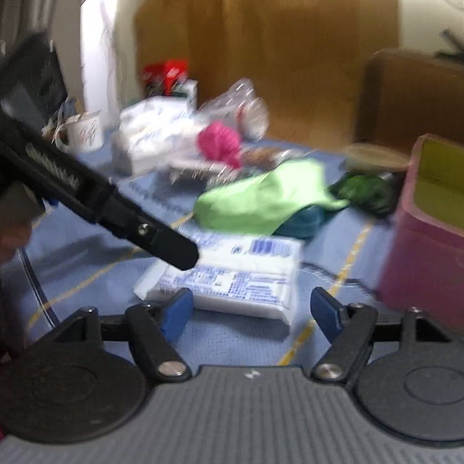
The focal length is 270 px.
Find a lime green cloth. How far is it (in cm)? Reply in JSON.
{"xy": [254, 205], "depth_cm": 22.6}
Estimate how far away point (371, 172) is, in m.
0.267
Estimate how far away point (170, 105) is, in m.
0.403
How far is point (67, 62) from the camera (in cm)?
68.1
